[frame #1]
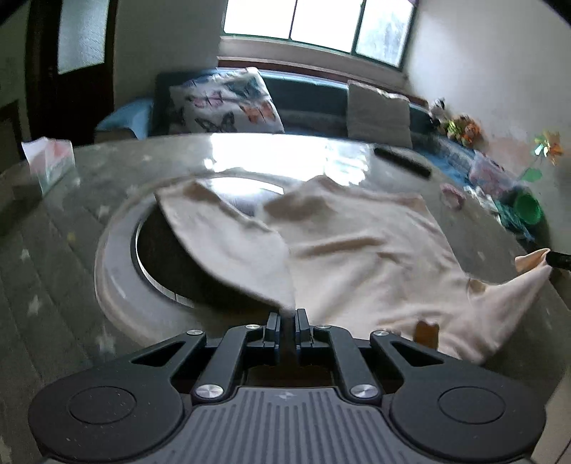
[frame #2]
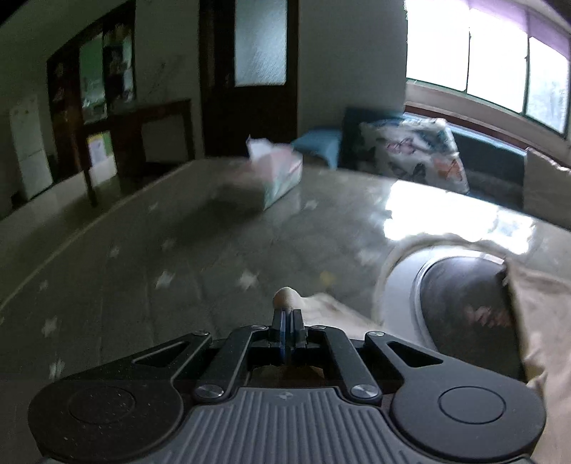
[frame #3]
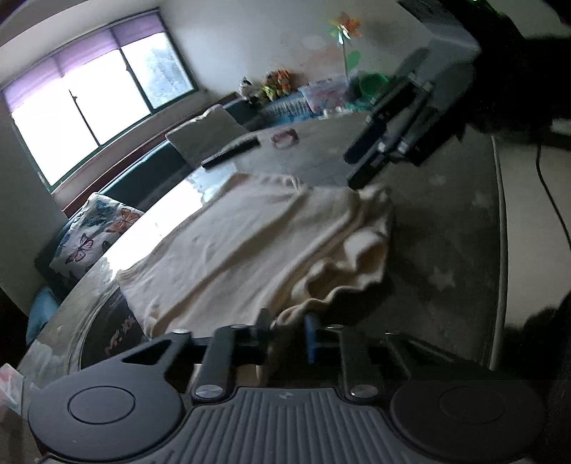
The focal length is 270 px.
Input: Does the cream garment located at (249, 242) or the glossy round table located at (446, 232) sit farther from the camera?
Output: the cream garment
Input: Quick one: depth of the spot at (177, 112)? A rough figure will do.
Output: about 2447 mm
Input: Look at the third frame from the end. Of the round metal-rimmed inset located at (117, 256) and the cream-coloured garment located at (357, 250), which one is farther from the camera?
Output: the cream-coloured garment
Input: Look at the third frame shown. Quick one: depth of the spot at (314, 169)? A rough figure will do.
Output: about 376 mm
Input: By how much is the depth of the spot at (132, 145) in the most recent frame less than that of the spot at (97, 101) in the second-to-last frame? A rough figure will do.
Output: 524 mm
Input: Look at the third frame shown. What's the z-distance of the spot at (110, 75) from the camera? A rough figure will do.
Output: about 1851 mm
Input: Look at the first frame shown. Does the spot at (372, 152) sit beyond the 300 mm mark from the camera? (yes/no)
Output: yes
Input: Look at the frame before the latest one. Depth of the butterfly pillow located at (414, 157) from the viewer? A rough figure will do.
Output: about 1272 mm
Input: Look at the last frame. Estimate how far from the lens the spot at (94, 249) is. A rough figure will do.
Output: about 1209 mm
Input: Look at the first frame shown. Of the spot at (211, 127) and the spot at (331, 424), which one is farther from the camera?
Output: the spot at (211, 127)
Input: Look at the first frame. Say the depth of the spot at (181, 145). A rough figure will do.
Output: about 478 mm
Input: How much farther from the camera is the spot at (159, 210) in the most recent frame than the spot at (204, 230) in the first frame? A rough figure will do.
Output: 264 mm
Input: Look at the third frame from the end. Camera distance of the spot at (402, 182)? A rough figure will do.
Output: about 514 mm
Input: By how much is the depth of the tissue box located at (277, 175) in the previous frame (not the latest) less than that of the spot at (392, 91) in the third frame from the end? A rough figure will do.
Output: 1847 mm
